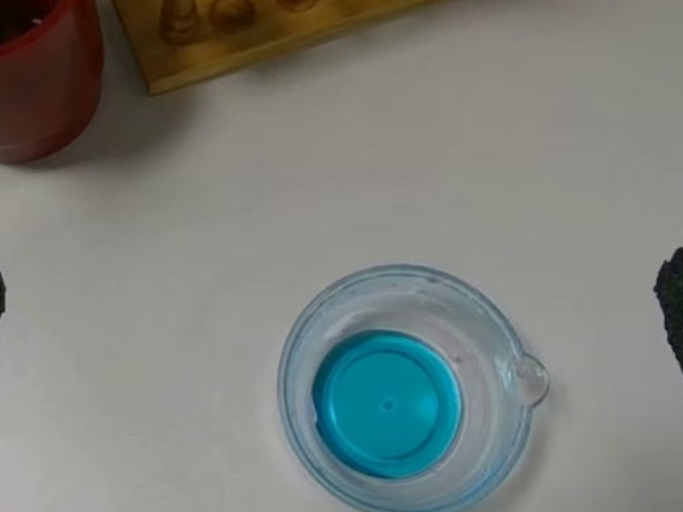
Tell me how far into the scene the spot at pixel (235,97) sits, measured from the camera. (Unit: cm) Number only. 36.5
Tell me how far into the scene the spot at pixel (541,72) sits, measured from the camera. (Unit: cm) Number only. 38.9
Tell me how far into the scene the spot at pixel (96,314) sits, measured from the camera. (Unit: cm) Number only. 32.8
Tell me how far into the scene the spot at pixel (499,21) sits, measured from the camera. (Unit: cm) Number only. 39.5
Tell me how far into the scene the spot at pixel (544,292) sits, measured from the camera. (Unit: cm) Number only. 35.6
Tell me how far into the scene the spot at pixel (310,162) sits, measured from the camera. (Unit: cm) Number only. 36.1
